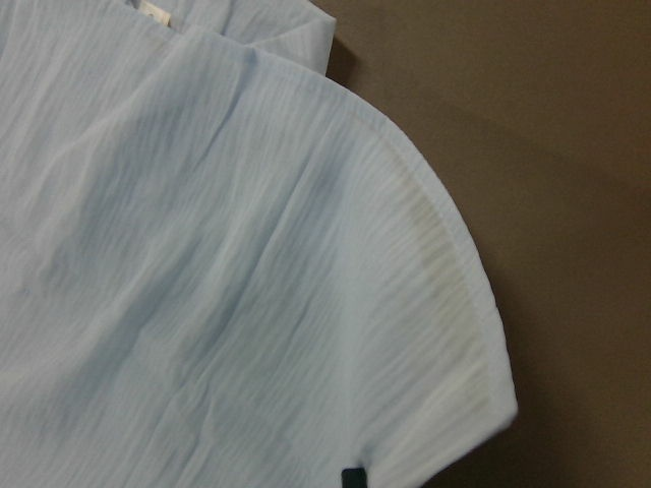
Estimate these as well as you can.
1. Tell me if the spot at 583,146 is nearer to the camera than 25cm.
Yes
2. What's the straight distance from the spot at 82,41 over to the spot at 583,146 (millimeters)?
278mm
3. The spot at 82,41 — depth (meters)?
0.280m
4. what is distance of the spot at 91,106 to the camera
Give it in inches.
10.8in
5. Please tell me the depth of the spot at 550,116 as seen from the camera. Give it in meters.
0.203m
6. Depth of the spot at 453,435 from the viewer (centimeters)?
15.2cm
